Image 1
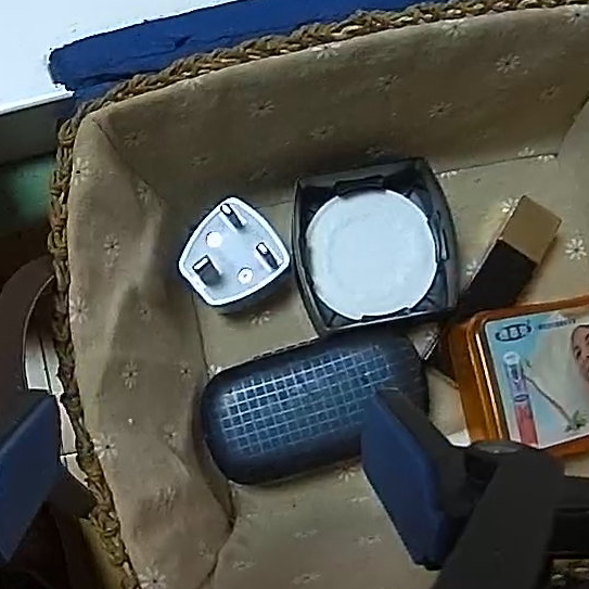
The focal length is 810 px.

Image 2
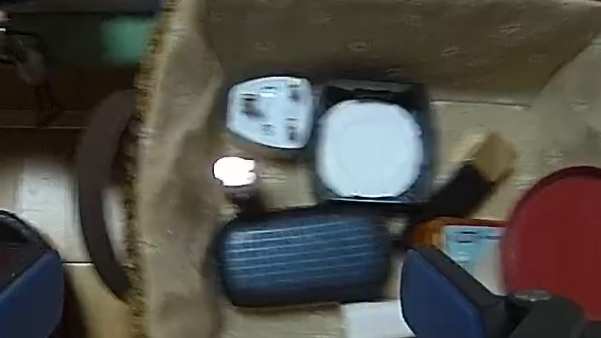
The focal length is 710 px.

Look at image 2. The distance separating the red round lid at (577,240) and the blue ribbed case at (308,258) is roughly 127 millimeters.
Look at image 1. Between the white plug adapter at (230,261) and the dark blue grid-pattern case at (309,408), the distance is 63 millimeters.
